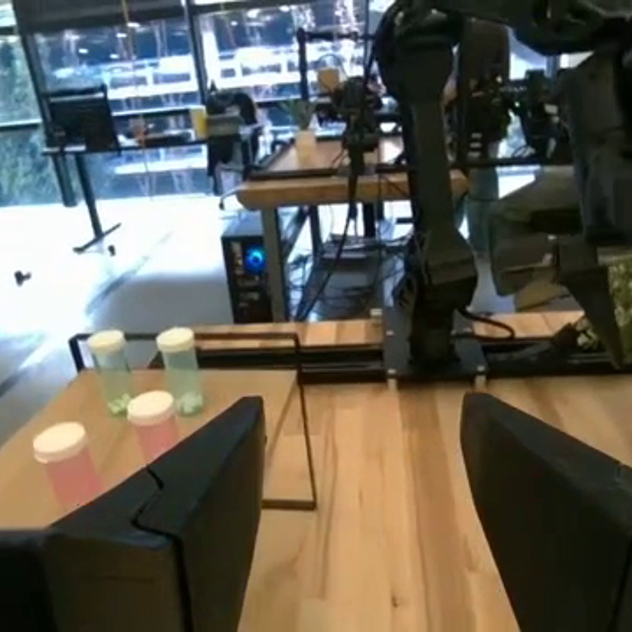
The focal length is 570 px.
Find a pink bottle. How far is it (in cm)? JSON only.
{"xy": [60, 441], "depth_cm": 30.2}
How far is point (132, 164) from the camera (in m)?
4.33
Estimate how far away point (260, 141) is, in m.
3.82
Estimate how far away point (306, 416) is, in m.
0.67
